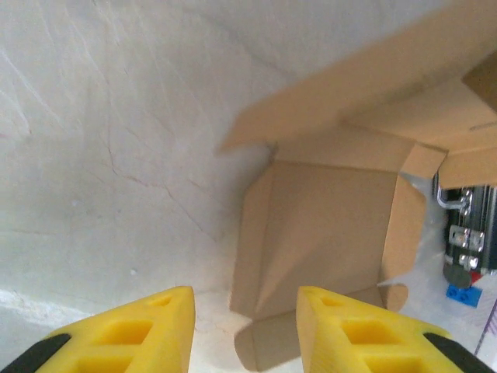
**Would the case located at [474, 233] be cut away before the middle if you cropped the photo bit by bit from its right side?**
yes

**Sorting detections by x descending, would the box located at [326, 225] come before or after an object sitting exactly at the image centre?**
before

